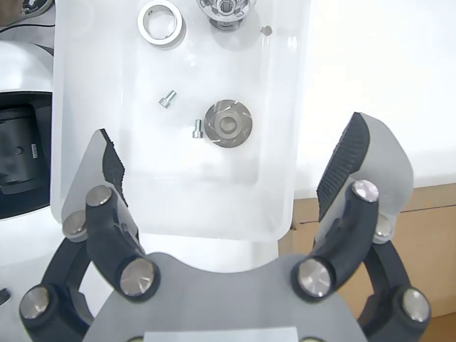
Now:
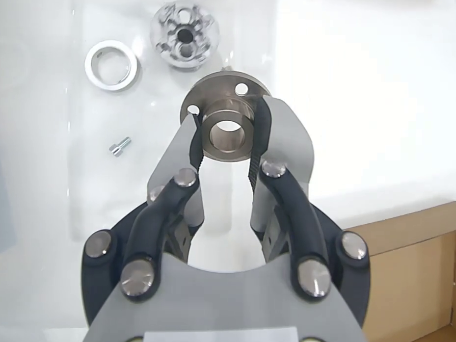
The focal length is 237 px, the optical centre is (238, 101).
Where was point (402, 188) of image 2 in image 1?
[442, 157]
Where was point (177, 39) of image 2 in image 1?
out of view
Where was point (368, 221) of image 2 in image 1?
hidden
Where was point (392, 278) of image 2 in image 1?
[425, 248]
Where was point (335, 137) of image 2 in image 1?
[372, 100]
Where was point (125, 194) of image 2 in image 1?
[171, 138]
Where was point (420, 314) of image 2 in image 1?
[452, 289]
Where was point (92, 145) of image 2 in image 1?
[144, 94]
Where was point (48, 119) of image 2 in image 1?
[109, 70]
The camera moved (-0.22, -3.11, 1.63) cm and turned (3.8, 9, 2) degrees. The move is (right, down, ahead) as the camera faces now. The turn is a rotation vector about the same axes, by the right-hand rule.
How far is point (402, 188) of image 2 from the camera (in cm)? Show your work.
Same point in image 1: (442, 157)
Lens distortion: too large to triangulate
Depth ≈ 29.7 cm
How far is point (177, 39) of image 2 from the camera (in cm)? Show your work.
Same point in image 1: out of view, so can't triangulate
Depth ≈ 19.8 cm
